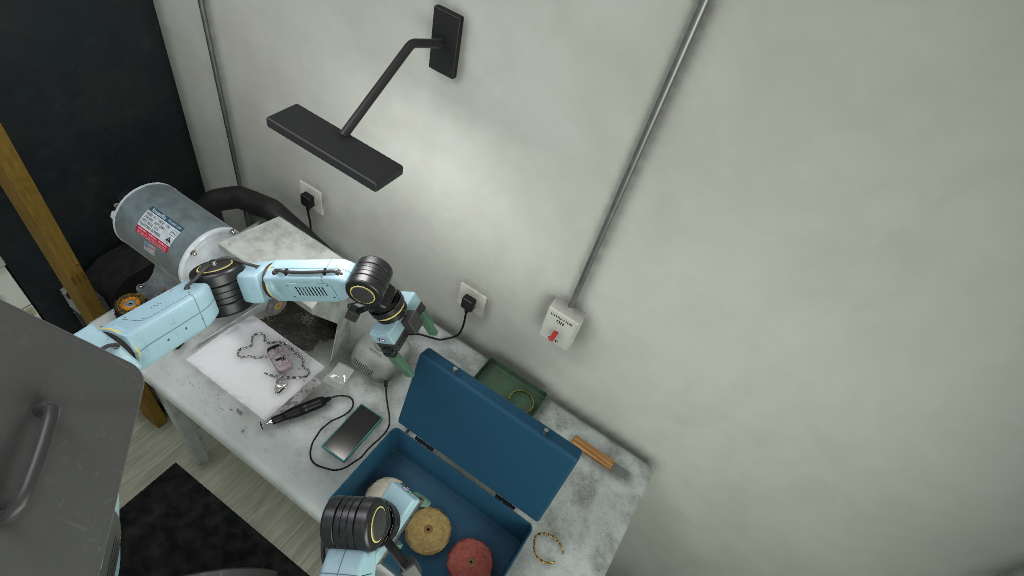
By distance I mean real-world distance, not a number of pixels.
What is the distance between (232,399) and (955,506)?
1.546 m

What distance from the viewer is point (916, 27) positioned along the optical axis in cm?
67.7

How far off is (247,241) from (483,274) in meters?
0.556

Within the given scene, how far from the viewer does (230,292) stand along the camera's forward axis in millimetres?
1028

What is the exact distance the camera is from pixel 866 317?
0.924 m

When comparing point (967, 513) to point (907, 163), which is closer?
point (907, 163)

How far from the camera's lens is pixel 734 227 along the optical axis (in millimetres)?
958

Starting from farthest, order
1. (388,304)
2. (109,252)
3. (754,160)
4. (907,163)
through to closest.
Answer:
(109,252)
(388,304)
(754,160)
(907,163)

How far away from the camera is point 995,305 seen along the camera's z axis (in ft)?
2.654

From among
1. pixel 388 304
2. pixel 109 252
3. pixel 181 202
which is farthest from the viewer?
pixel 109 252

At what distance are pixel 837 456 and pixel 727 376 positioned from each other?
0.866ft

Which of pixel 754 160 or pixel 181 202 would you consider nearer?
pixel 754 160

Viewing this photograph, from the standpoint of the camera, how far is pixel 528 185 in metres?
1.151

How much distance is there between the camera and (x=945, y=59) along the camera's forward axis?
680 mm

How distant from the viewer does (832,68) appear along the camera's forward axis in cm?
74.8

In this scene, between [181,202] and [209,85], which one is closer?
[181,202]

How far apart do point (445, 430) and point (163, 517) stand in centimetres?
140.2

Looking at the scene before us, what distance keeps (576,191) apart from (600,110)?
0.579ft

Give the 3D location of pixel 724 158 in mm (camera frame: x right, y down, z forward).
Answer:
(343, -209, 898)

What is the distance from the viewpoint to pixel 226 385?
4.478 ft

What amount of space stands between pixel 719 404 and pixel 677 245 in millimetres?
407

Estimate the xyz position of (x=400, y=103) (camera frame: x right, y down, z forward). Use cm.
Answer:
(-24.3, -40.1, 121.1)

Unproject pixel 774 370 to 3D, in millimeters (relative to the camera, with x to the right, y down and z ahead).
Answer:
(513, 161, 1088)
